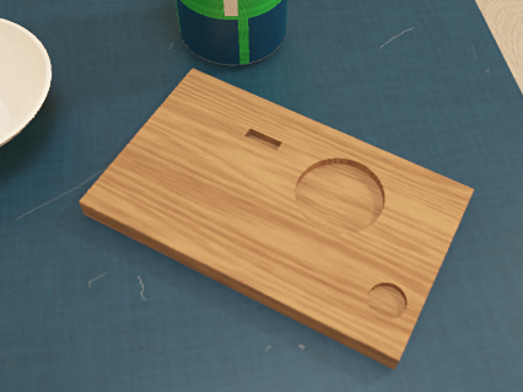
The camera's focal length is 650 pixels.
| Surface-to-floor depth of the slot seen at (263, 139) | 5 millimetres |
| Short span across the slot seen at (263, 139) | 6 millimetres |
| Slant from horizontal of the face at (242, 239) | 0 degrees |
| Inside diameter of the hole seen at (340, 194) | 46 millimetres |
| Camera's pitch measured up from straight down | 33 degrees |
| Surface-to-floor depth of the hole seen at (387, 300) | 4 millimetres |
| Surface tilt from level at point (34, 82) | 49 degrees |
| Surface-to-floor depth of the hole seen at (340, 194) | 5 millimetres |
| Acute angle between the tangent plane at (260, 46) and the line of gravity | 0 degrees |
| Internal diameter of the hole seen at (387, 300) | 18 millimetres |
